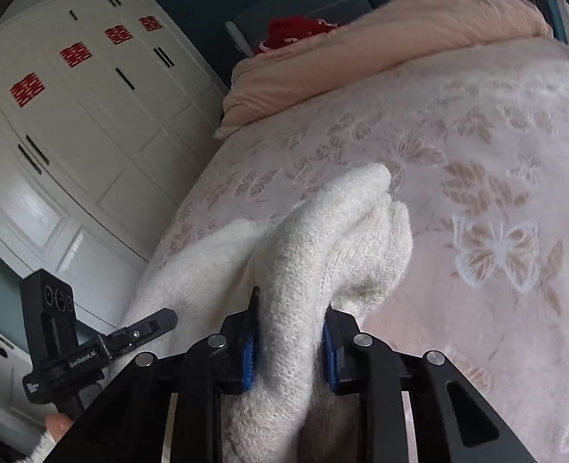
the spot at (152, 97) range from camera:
122.7 centimeters.
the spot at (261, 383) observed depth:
7.4 centimeters.
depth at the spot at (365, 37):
61.2 centimeters.
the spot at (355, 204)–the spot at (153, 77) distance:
177.4 centimeters.
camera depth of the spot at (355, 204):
12.4 centimeters.
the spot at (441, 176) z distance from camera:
27.8 centimeters.
